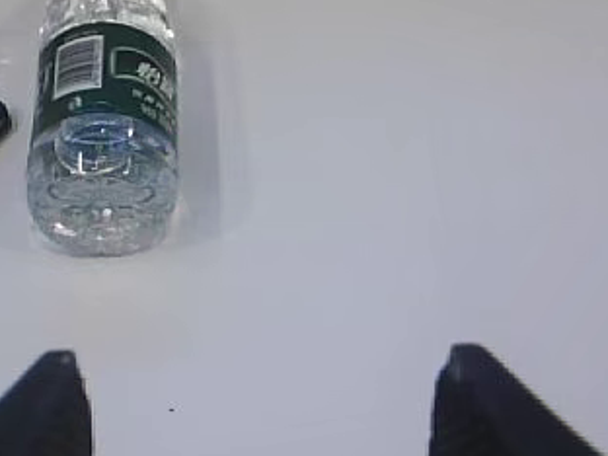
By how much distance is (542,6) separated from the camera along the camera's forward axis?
505 mm

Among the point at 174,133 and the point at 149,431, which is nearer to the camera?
the point at 149,431

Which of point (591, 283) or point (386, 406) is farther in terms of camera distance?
point (591, 283)

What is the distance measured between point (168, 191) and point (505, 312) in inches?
5.72

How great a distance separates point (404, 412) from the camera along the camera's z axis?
36.8cm

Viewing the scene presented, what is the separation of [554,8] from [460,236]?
0.528 feet

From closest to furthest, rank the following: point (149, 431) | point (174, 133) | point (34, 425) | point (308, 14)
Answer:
point (34, 425)
point (149, 431)
point (174, 133)
point (308, 14)

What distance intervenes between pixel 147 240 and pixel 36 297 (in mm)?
50

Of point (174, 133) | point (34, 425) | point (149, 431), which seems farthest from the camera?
point (174, 133)

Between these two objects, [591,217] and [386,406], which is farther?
[591,217]

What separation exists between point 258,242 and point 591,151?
6.39 inches

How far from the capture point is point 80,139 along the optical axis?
1.199ft

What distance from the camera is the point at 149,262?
0.401 metres

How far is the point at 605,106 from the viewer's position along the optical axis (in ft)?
1.527

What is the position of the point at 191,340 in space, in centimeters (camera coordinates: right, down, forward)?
(-4.5, 4.4, 38.1)

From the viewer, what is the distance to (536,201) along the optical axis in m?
0.430

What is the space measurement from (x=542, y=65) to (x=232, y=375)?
8.96 inches

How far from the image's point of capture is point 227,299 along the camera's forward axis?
39.3 centimetres

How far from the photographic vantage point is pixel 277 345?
1.253 ft

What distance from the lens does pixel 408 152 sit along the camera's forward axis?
1.453ft

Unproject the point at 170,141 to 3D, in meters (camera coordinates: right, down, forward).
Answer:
(-0.055, -0.035, 0.387)

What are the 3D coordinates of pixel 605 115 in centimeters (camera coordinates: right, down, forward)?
(14.3, -5.4, 46.1)

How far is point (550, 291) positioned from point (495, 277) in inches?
0.88
